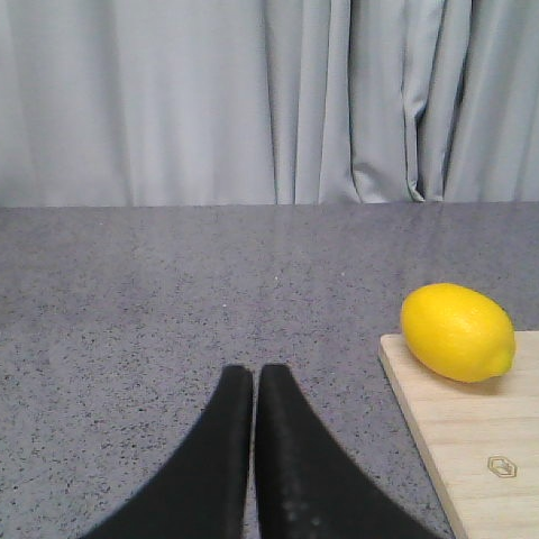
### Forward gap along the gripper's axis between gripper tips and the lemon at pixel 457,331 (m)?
0.245 metres

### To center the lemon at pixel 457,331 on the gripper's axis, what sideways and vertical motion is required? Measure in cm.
Right 14.4 centimetres, down 12.0 centimetres

